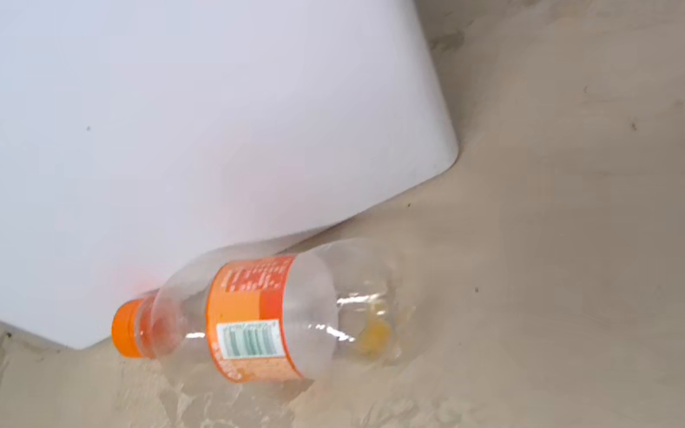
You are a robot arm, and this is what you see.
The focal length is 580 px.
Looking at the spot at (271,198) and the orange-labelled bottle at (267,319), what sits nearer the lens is the orange-labelled bottle at (267,319).
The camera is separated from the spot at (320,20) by 9.2 inches.
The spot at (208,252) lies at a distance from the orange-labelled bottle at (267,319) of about 3.2 inches.
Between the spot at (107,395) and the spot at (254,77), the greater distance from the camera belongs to the spot at (107,395).
